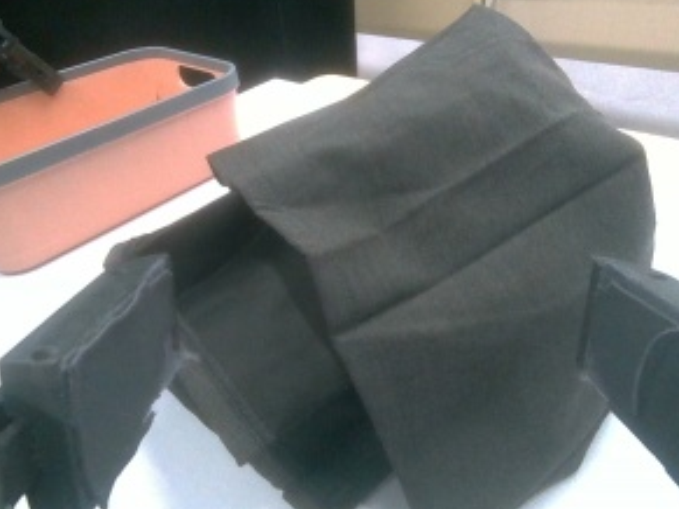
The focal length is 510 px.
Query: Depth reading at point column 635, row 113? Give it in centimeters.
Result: 186.5 cm
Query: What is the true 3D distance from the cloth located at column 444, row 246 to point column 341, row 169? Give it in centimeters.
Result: 5.1 cm
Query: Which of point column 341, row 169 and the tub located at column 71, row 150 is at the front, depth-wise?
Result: Point column 341, row 169
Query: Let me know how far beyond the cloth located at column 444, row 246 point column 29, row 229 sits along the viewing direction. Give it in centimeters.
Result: 16.9 cm
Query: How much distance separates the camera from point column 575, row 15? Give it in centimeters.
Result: 163.1 cm
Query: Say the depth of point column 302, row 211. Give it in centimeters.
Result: 19.4 cm
